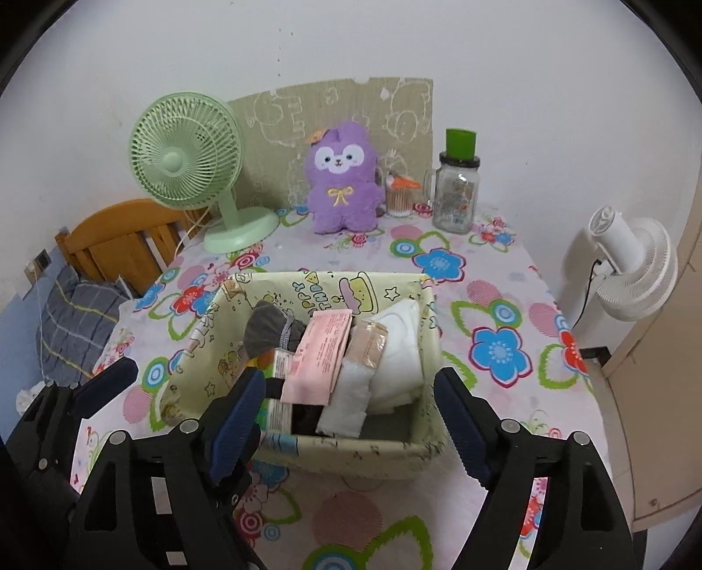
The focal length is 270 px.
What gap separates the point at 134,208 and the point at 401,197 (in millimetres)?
737

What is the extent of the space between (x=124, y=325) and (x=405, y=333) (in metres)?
0.472

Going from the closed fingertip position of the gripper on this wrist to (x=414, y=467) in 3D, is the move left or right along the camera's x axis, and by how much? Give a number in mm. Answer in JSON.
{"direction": "right", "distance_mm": 40}

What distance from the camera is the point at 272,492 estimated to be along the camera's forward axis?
0.186 metres

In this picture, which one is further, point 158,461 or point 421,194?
point 421,194

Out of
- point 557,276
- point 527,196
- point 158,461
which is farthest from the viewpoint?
point 557,276

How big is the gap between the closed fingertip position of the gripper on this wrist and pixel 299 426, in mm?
87

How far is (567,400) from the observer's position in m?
0.208

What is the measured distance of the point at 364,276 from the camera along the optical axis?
0.233 meters

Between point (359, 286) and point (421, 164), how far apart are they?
40.7 centimetres

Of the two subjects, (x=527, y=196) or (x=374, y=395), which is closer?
(x=374, y=395)

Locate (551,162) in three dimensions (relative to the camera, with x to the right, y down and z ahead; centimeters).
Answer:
(46.6, -31.8, 43.0)

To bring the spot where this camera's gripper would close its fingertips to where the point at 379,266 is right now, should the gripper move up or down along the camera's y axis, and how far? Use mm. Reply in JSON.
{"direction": "up", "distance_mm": 87}

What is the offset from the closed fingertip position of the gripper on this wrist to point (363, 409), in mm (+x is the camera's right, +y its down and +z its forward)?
(9, 40, 49)

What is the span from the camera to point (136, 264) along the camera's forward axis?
724 millimetres

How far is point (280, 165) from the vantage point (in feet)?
1.744

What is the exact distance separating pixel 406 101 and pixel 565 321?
47.4 centimetres

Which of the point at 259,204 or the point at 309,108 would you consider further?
the point at 259,204

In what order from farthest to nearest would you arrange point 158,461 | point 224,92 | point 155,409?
point 224,92
point 155,409
point 158,461

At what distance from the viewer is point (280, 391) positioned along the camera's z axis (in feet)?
0.624

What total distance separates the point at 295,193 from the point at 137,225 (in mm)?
526

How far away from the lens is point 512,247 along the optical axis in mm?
414

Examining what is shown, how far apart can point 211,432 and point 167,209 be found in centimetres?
73.0

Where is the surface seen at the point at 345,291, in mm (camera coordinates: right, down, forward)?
(-3, -8, 243)

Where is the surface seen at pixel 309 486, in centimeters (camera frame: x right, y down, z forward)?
(-3.4, 15.9, 19.0)

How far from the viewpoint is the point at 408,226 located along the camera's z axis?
481 millimetres

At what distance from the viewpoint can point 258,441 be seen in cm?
10.5
